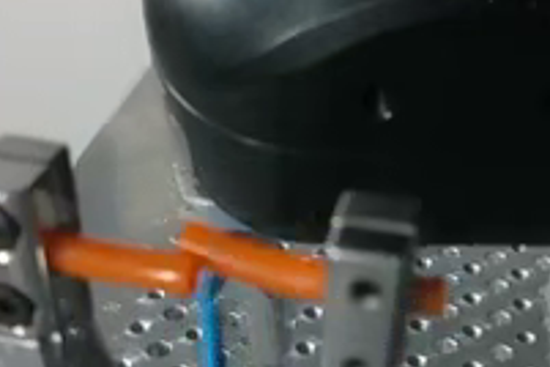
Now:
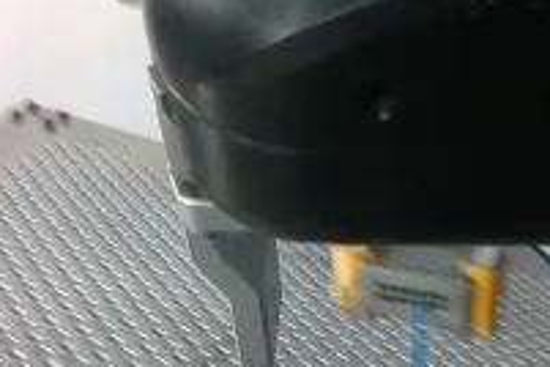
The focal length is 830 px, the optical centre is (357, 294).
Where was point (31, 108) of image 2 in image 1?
out of view
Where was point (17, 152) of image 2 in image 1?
out of view
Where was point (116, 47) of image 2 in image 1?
out of view
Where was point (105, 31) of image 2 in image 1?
out of view
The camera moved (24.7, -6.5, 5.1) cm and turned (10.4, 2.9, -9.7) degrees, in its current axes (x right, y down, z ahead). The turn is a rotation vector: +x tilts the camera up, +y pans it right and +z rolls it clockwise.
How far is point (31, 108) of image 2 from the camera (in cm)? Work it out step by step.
In image 1: out of view, so can't triangulate
Estimated depth ≈ 78.9 cm
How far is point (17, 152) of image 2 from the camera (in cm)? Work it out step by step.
In image 1: out of view, so can't triangulate
Estimated depth ≈ 70.2 cm
